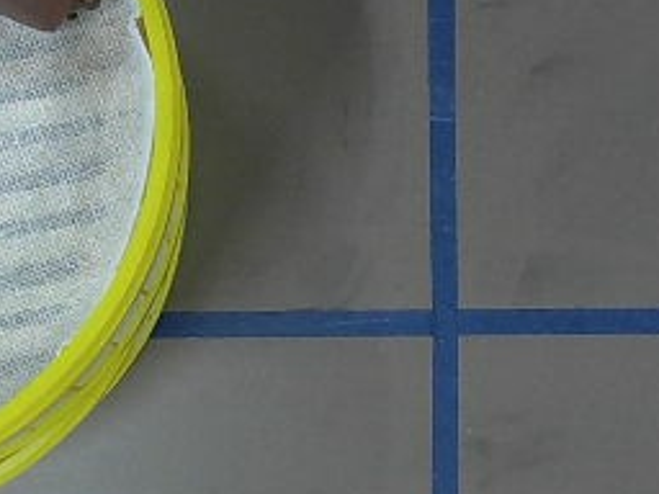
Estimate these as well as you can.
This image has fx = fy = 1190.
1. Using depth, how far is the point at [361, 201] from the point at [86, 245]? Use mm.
123
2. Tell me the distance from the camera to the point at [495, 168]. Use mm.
445
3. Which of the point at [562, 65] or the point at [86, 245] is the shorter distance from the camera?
point at [86, 245]
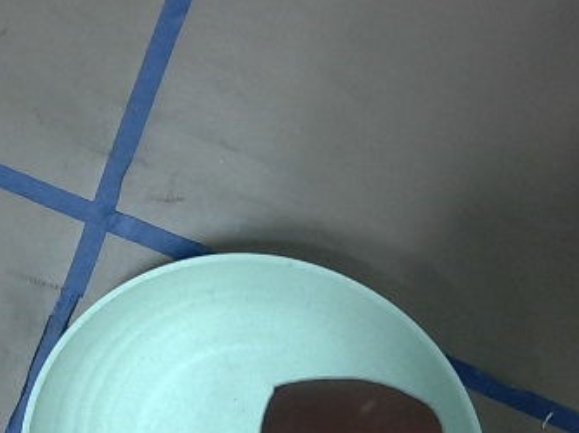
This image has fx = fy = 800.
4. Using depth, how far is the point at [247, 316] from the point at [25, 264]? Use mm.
102
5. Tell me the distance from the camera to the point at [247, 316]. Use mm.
344
